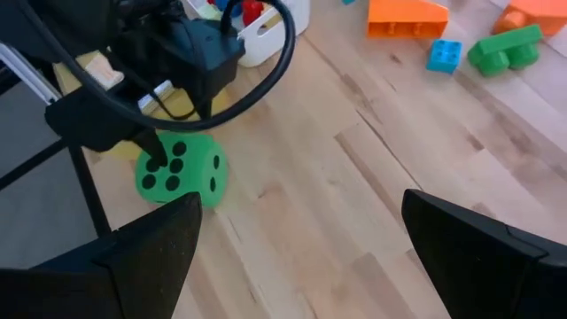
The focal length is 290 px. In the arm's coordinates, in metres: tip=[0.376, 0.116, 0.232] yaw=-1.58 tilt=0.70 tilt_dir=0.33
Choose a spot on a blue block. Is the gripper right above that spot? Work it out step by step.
Blue block: at (444, 58)
Where the gripper would land: (347, 231)
Error right in the picture ≈ 0.127 m
Error up in the picture ≈ 0.200 m
Picture right, in the arm's axes = (cos(yaw), sin(yaw)) = (cos(-1.58), sin(-1.58)) = (-0.009, -1.000)
Picture up, in the arm's axes = (-sin(yaw), cos(yaw)) = (1.000, -0.009)
Move = error right × picture right + error up × picture up = 0.127 × (-0.009, -1.000) + 0.200 × (1.000, -0.009) = (0.199, -0.129) m
Target = tip + move = (0.376, 0.116) + (0.199, -0.129) = (0.575, -0.013) m
Distance to move = √(0.199² + (-0.129)²) = 0.237 m
Lined up (within 0.02 m)? 0.237 ≥ 0.02, so no
